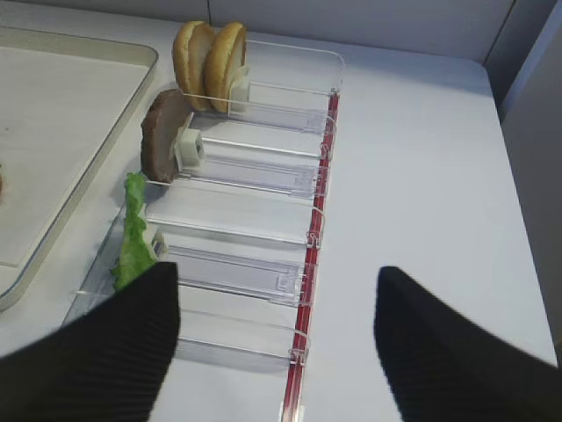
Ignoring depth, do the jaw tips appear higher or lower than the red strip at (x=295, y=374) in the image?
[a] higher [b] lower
a
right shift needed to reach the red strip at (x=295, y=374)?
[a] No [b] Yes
b
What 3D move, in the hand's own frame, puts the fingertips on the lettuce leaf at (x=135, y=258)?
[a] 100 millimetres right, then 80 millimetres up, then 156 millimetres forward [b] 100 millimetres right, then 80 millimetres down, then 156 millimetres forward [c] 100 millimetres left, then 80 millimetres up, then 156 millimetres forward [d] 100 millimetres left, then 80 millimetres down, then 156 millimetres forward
d
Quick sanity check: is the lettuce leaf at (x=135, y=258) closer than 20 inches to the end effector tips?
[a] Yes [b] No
a
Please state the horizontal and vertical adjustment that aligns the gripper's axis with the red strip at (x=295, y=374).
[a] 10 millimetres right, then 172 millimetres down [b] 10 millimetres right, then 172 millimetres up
a
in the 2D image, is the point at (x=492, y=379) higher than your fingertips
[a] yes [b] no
b
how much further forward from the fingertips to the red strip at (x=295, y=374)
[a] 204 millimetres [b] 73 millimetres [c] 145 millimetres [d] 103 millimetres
c
